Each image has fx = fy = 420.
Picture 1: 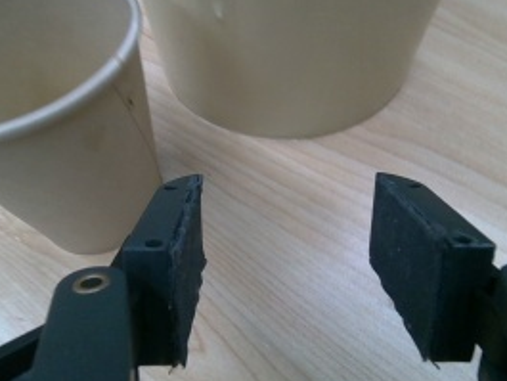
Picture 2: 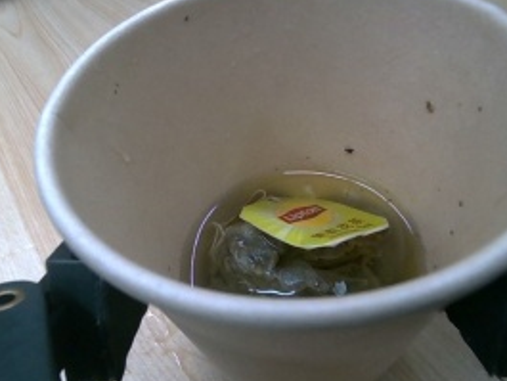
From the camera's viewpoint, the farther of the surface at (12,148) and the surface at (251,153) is the surface at (12,148).
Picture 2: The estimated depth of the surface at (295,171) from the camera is 11.9 cm.
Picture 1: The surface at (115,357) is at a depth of 5.2 cm.
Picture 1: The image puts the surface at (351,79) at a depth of 16.8 cm.
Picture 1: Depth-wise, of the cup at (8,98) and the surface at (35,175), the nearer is the surface at (35,175).
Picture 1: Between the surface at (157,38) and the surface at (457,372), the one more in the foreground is the surface at (457,372).
